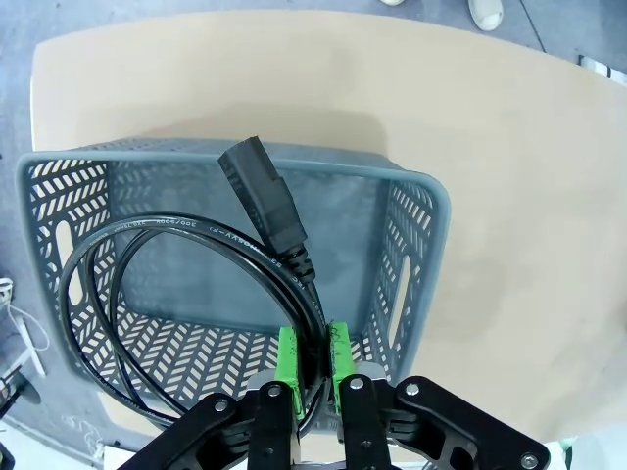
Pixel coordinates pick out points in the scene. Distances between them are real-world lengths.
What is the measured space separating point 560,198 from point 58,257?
493mm

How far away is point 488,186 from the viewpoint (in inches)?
12.31

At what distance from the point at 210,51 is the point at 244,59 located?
3.3cm

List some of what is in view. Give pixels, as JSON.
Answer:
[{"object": "black coiled cable", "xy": [176, 283]}]

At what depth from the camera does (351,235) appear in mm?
334

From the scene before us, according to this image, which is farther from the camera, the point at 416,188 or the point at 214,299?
the point at 214,299

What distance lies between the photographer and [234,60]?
28.0 centimetres

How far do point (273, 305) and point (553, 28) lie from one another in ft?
4.464

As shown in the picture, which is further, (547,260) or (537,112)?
(547,260)

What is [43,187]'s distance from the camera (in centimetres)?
22.6

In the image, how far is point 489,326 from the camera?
0.376m

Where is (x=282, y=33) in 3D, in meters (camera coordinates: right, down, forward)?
(-0.026, -0.177, 0.270)

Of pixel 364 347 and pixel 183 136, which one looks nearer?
pixel 183 136

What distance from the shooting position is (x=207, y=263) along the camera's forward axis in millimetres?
354

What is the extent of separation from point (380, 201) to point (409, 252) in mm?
85

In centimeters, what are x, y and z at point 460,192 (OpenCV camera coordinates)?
(14.2, -4.5, 31.7)

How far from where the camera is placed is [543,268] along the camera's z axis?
1.127 ft

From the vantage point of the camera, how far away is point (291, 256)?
130 millimetres
